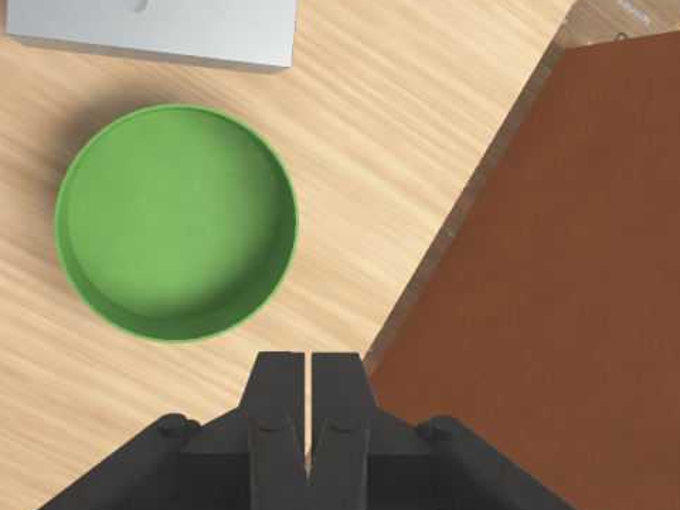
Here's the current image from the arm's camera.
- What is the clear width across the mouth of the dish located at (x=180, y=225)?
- Approximately 120 millimeters
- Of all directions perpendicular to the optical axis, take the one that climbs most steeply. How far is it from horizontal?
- Approximately 18 deg
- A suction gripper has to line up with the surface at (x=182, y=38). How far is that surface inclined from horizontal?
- Approximately 0 deg
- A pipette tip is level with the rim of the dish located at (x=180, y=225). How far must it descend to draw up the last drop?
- Approximately 36 millimeters
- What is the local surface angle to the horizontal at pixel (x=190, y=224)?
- Approximately 0 deg
